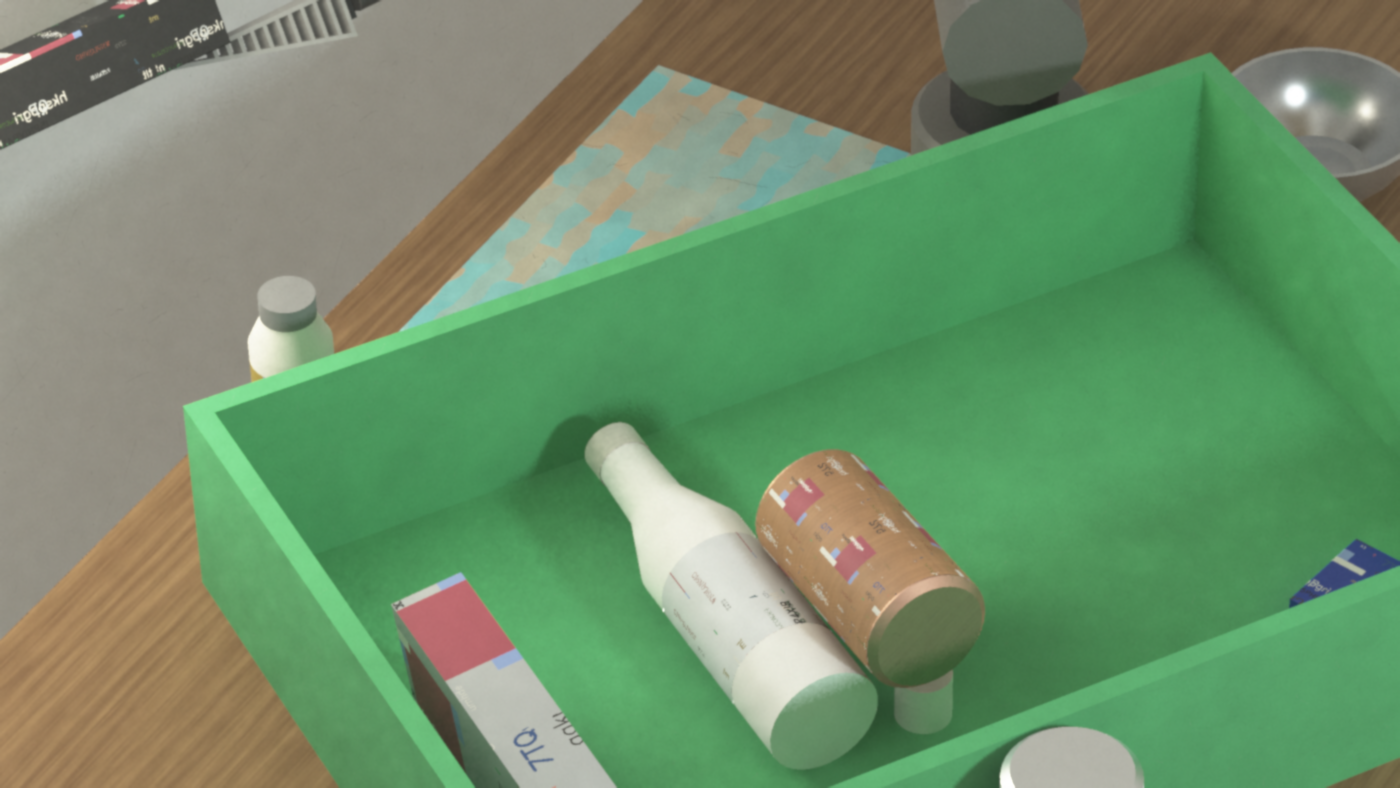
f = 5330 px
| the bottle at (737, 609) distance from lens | 2.63 meters |
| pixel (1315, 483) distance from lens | 2.78 meters |
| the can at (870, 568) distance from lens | 2.58 meters |
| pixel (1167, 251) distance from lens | 2.92 meters |
